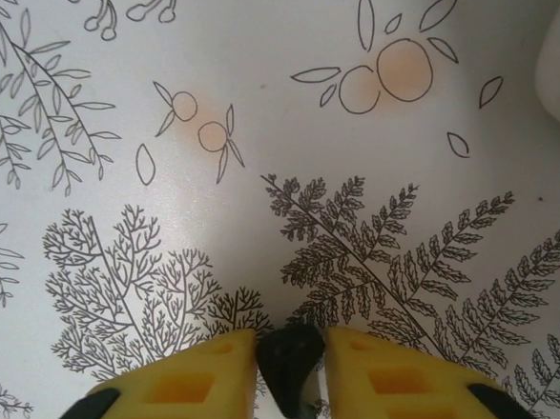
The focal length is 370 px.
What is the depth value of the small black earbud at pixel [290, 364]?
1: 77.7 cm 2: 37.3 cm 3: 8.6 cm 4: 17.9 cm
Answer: 3: 8.6 cm
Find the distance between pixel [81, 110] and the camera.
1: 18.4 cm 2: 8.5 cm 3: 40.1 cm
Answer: 2: 8.5 cm
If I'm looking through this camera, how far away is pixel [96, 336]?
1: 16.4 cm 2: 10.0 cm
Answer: 2: 10.0 cm
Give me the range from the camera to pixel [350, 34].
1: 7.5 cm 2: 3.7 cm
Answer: 1: 7.5 cm
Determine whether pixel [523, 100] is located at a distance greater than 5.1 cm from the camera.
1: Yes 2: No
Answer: 1: Yes
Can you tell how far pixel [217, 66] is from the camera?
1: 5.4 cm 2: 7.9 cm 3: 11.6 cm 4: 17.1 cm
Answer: 2: 7.9 cm
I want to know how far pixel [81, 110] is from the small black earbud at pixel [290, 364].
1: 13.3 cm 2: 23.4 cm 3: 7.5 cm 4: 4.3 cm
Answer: 3: 7.5 cm
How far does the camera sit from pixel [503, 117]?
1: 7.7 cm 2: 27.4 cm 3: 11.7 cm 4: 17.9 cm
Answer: 1: 7.7 cm
